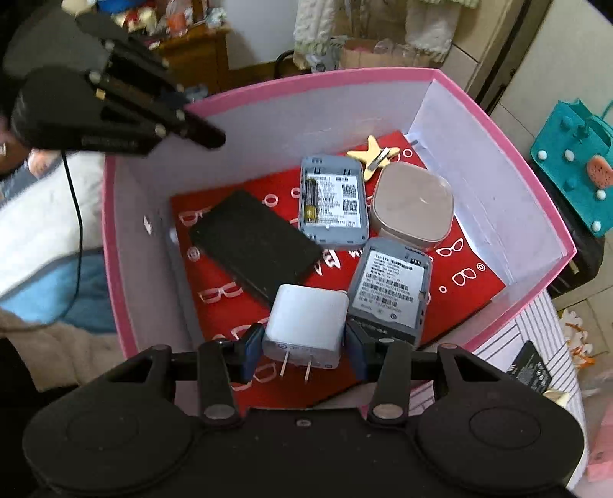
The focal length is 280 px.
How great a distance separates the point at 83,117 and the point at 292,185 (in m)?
0.20

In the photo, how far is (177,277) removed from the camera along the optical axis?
216 mm

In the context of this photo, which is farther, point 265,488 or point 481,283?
point 481,283

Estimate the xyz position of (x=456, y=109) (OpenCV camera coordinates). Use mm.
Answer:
(143, -146, 210)

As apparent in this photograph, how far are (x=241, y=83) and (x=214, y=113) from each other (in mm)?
1413

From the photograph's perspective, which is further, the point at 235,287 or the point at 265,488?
the point at 235,287

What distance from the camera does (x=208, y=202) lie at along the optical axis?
0.784 ft

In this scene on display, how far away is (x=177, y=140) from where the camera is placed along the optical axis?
0.587 ft

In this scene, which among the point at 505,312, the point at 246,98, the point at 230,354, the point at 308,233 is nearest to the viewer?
the point at 230,354

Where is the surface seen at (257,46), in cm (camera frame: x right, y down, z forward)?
(-24.2, -114.2, 115.5)

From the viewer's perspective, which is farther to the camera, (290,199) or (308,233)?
(290,199)

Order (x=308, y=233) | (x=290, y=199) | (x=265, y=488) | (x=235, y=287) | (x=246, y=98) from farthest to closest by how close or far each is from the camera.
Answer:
(x=290, y=199), (x=308, y=233), (x=235, y=287), (x=246, y=98), (x=265, y=488)

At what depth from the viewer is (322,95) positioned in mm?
200

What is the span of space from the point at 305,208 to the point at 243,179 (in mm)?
65

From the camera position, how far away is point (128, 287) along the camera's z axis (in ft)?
0.43

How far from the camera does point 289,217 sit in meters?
0.25

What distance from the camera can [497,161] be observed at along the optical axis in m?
0.19

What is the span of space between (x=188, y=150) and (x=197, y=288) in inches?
4.19

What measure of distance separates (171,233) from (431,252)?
229 mm

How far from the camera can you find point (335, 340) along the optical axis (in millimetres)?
132

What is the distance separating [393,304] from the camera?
0.20m

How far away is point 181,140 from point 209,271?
103 mm

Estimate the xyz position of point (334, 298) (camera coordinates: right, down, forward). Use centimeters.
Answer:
(1.6, 1.7, 14.5)
